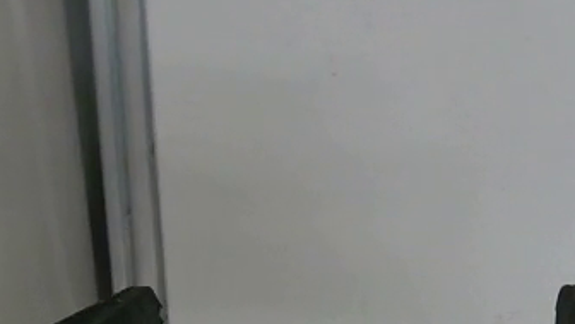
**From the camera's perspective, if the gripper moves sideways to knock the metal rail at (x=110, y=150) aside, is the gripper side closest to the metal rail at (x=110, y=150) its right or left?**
left

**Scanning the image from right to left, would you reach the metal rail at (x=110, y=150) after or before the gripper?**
after

